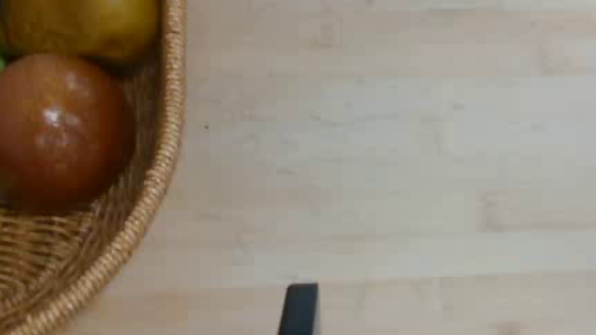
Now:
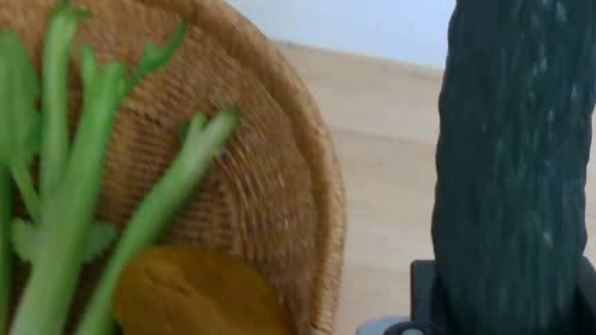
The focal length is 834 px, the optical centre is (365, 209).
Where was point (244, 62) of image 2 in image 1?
out of view
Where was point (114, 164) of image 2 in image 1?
out of view
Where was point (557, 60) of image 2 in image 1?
out of view
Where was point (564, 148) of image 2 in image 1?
out of view
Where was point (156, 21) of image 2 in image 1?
out of view
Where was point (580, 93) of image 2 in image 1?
out of view
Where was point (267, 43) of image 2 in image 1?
out of view
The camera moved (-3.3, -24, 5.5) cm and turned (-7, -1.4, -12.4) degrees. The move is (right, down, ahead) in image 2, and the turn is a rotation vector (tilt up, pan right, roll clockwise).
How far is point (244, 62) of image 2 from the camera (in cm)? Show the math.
Match in image 1: out of view, so can't triangulate
Depth by eye ~ 38.9 cm
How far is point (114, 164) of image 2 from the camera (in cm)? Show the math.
Match in image 1: out of view, so can't triangulate
Depth by eye ~ 41.8 cm
